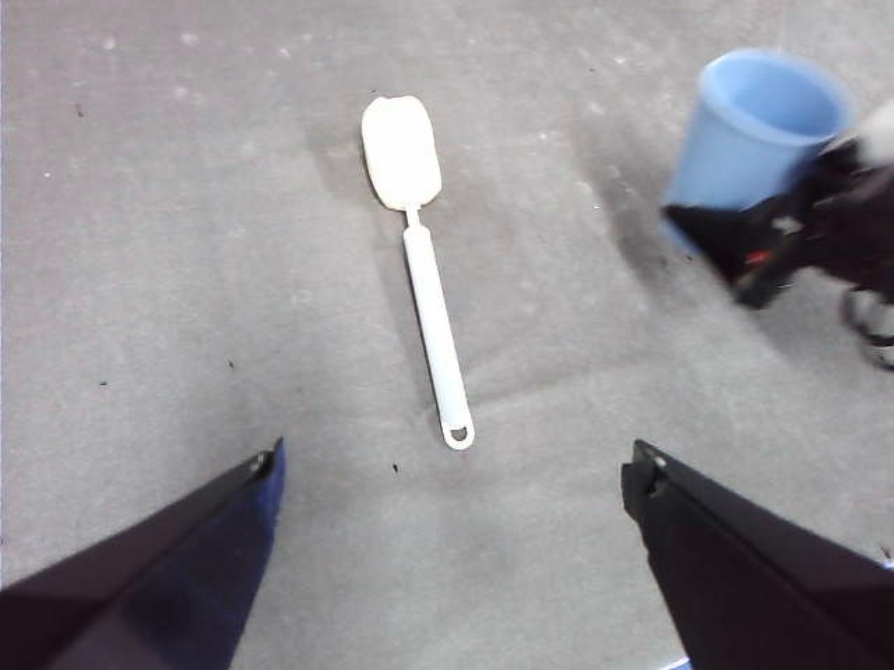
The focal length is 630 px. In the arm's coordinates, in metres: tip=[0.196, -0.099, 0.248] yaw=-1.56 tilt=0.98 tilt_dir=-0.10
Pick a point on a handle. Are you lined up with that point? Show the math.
Handle: pixel (457, 426)
Going straight down, the gripper lands at: (385, 652)
Gap right in the image ≈ 0.036 m
Gap up in the image ≈ 0.124 m
Image right, in the arm's axes = (cos(yaw), sin(yaw)) = (cos(-1.56), sin(-1.56)) = (0.011, -1.000)
Image up, in the arm's axes = (-sin(yaw), cos(yaw)) = (1.000, 0.011)
Move = gap right * image right + gap up * image up = 0.036 * (0.011, -1.000) + 0.124 * (1.000, 0.011) = (0.124, -0.035) m
New position = tip + move = (0.196, -0.099) + (0.124, -0.035) = (0.320, -0.134) m
Length of the move = sqrt(0.124^2 + (-0.035)^2) = 0.129 m
Lined up (within 0.02 m)? 0.129 >= 0.02, so no
